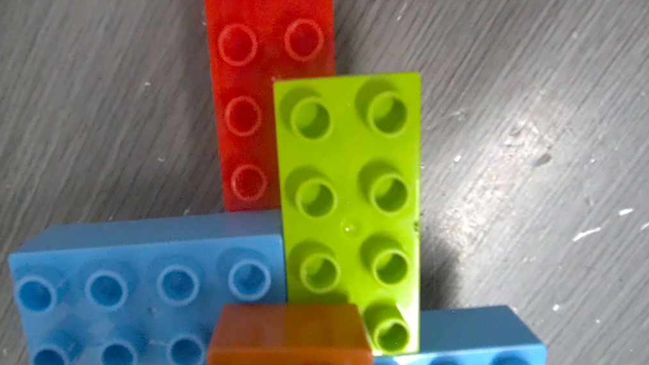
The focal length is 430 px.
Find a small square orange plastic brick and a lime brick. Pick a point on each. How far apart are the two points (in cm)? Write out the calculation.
Small square orange plastic brick: pixel (291, 361), depth ≈ 7.6 cm
Lime brick: pixel (346, 120), depth ≈ 8.4 cm
Offset across the image ≈ 4.2 cm
Depth offset = 8.4 - 7.6 = 0.8 cm
Straight-line distance = √(offset across the image² + depth offset²) = √(4.2² + 0.8²) = 4.3 cm
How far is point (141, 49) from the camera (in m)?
0.125
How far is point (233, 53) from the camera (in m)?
0.098
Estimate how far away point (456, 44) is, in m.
0.126
